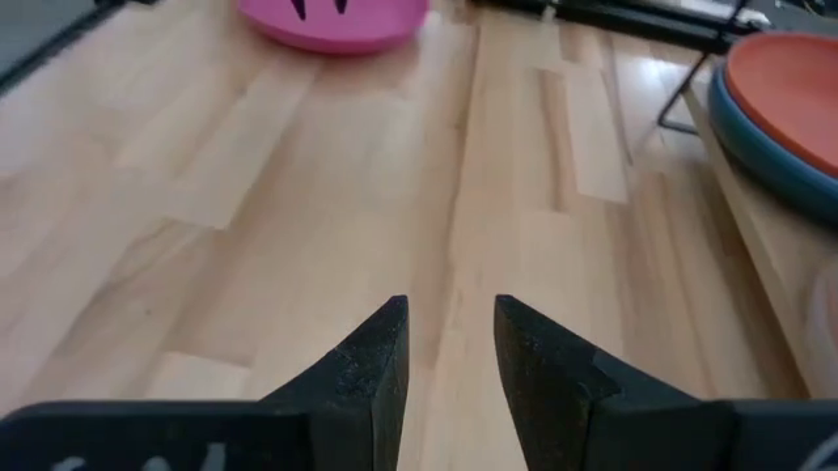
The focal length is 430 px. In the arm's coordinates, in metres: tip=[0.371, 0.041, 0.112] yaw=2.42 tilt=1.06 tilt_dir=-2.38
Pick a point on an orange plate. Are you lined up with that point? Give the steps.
Orange plate: at (786, 90)
Where the gripper would land if lowered straight down: (401, 437)
Error right in the image ≈ 0.267 m
Error up in the image ≈ 0.224 m
Image right, in the arm's axes = (cos(yaw), sin(yaw)) = (cos(2.42), sin(2.42)) = (-0.751, 0.661)
Image up, in the arm's axes = (-sin(yaw), cos(yaw)) = (-0.661, -0.751)
Move = error right × image right + error up × image up = 0.267 × (-0.751, 0.661) + 0.224 × (-0.661, -0.751) = (-0.349, 0.008) m
Goal = tip + move = (0.371, 0.041) + (-0.349, 0.008) = (0.022, 0.049) m
Length of the move = √((-0.349)² + 0.008²) = 0.349 m
Lined up (within 0.02 m)? 0.349 ≥ 0.02, so no
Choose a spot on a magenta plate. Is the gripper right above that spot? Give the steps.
Magenta plate: at (333, 26)
Where the gripper would land if lowered straight down: (401, 437)
Error right in the image ≈ -0.080 m
Error up in the image ≈ 0.374 m
Image right, in the arm's axes = (cos(yaw), sin(yaw)) = (cos(2.42), sin(2.42)) = (-0.751, 0.661)
Image up, in the arm's axes = (-sin(yaw), cos(yaw)) = (-0.661, -0.751)
Move = error right × image right + error up × image up = -0.080 × (-0.751, 0.661) + 0.374 × (-0.661, -0.751) = (-0.187, -0.334) m
Goal = tip + move = (0.371, 0.041) + (-0.187, -0.334) = (0.184, -0.293) m
Length of the move = √((-0.187)² + (-0.334)²) = 0.383 m
Lined up (within 0.02 m)? 0.383 ≥ 0.02, so no
